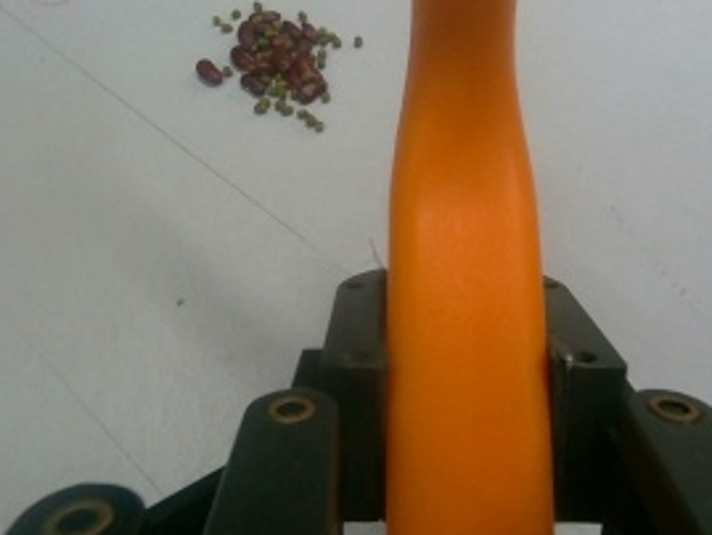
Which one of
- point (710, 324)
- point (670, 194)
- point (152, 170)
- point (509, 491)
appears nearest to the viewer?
point (509, 491)

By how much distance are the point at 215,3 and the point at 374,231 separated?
6.55 inches

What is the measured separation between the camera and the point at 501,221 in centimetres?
8.5

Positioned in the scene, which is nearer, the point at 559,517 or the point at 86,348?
the point at 559,517

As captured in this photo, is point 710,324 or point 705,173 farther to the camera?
point 705,173

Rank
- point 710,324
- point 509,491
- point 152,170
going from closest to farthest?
point 509,491 < point 710,324 < point 152,170

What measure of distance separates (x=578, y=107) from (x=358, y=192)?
0.105 metres

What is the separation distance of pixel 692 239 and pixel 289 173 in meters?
0.158

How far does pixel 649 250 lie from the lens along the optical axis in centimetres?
20.5

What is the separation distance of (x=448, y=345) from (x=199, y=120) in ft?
0.692

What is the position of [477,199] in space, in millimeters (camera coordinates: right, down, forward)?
(19, -10, 87)

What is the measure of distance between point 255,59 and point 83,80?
0.081m

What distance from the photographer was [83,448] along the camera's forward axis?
0.184 metres

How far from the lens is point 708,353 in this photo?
182mm

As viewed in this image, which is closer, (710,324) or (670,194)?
(710,324)

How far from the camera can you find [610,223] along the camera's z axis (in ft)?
0.698

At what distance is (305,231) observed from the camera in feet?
0.728

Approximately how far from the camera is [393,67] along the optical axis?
26.8 cm

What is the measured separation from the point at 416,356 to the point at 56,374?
0.163 metres

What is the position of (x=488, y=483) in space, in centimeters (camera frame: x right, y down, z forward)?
(1.7, 2.7, 7.1)

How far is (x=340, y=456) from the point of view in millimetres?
67

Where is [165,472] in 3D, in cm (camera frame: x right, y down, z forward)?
(-5.8, 6.3, 17.8)

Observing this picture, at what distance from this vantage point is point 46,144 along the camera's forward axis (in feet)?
0.845
